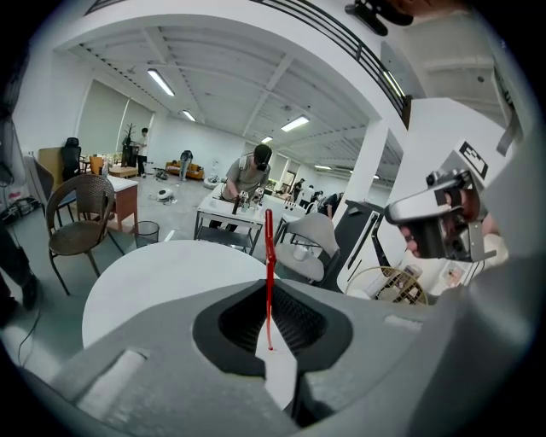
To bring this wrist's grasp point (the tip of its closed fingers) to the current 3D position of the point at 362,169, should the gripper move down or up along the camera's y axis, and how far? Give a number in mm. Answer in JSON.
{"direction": "up", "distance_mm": 712}

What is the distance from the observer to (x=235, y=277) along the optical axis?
0.36 meters

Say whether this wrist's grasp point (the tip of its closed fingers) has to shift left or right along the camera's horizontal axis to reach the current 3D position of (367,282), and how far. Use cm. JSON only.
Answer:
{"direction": "right", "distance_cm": 76.8}

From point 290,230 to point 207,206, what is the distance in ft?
2.74

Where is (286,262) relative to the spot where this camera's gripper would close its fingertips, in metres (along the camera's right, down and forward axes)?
(0.113, 0.286, 0.782)

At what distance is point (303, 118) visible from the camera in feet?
7.14

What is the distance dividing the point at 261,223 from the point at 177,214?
198.6 cm

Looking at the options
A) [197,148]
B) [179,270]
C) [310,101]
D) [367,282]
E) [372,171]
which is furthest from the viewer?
[197,148]

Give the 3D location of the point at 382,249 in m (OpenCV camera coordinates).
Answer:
(0.937, 0.282, 0.841)

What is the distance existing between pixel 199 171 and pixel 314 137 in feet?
15.97

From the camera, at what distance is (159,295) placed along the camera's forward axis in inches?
8.34

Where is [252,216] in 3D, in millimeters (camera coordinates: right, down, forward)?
(-179, 8, 1377)

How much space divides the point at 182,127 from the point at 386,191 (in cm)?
802.1

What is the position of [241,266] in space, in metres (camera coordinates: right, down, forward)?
(-0.093, 0.173, 0.412)

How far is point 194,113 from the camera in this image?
11.939 ft

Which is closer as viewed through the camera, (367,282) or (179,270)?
(179,270)

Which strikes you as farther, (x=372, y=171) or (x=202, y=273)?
(x=372, y=171)

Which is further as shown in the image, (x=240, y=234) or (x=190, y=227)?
(x=190, y=227)

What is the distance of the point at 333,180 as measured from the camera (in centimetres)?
459.2

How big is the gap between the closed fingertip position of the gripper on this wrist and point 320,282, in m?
1.01

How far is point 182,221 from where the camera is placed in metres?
2.14

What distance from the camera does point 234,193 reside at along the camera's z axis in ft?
4.69

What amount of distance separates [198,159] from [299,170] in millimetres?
4069

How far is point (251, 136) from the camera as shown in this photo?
15.434ft

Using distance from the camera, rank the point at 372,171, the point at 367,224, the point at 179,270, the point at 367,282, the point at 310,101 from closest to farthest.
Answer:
the point at 179,270 < the point at 367,282 < the point at 367,224 < the point at 372,171 < the point at 310,101

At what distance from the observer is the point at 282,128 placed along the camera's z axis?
303.0 centimetres

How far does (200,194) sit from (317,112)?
156.43 inches
